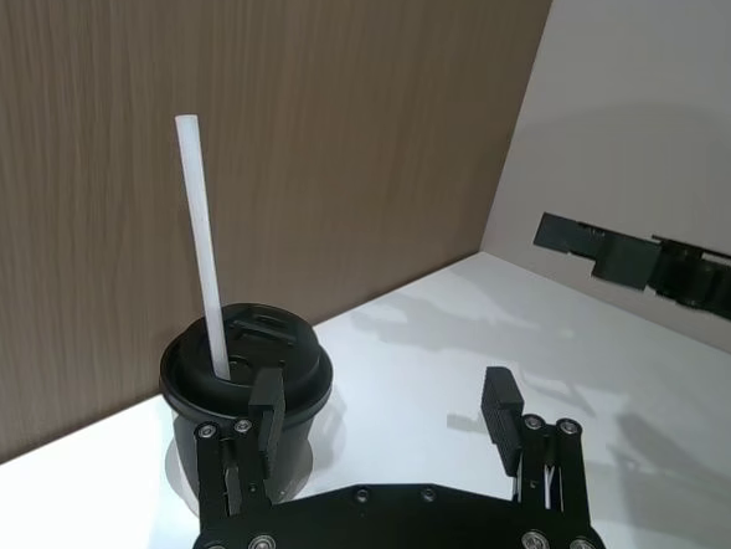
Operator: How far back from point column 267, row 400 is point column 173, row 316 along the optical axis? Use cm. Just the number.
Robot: 18.6
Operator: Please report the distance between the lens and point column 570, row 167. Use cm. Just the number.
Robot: 67.9
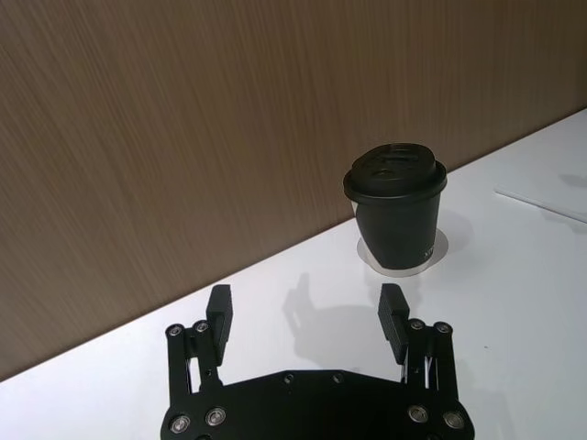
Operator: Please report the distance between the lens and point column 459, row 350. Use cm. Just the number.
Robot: 26.6
